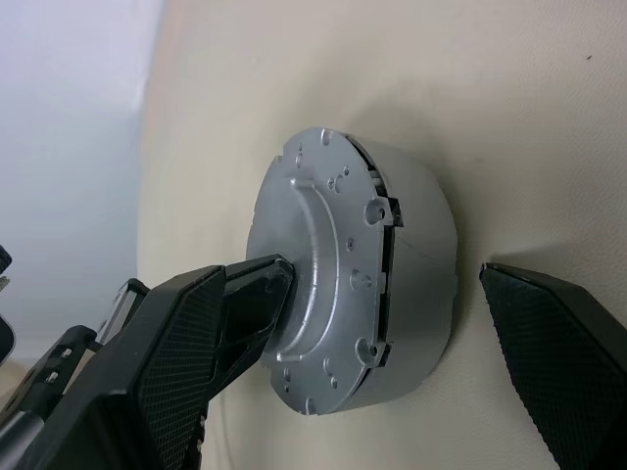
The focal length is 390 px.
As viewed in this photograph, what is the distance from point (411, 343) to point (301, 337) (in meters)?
0.033

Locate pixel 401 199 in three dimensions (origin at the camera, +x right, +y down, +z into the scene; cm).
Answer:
(2.2, -0.8, 9.0)

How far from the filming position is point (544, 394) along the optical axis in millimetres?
75

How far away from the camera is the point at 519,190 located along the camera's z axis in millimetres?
94

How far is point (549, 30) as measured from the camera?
9.1cm

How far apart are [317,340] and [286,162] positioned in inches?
2.22

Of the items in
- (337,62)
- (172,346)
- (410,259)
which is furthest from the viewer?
(337,62)

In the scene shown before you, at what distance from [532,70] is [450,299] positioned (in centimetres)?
6.0

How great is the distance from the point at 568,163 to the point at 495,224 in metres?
0.021

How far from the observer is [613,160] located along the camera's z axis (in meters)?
0.078

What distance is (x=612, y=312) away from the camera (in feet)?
0.261

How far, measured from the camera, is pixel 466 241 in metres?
0.105

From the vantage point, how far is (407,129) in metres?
0.129

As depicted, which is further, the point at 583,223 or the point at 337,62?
the point at 337,62

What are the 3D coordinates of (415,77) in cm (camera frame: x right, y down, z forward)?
(3.6, -5.1, 12.6)

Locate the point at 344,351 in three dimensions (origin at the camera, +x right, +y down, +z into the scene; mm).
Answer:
(10, 30, 99)

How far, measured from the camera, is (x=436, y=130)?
0.387 ft

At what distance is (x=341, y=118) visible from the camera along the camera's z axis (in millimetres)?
159

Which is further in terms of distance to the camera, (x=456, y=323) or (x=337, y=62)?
(x=337, y=62)

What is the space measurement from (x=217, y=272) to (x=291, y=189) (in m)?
0.041

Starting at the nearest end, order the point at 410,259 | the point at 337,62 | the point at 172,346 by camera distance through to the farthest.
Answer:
1. the point at 172,346
2. the point at 410,259
3. the point at 337,62

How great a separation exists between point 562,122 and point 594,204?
2.0cm
